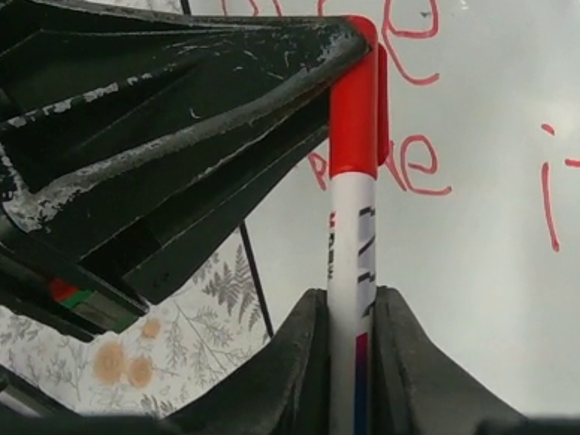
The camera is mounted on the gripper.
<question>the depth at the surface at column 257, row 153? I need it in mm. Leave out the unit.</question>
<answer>154</answer>
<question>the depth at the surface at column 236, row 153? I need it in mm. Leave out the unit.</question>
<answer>143</answer>
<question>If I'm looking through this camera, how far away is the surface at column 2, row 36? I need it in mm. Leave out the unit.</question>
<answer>157</answer>
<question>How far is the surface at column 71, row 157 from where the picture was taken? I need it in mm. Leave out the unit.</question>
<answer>141</answer>
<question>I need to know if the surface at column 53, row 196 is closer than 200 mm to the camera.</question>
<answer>yes</answer>
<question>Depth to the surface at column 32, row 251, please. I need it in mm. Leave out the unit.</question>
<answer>129</answer>
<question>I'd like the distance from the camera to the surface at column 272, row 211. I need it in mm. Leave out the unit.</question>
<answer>413</answer>
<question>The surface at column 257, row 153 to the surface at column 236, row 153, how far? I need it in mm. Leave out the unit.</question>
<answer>13</answer>
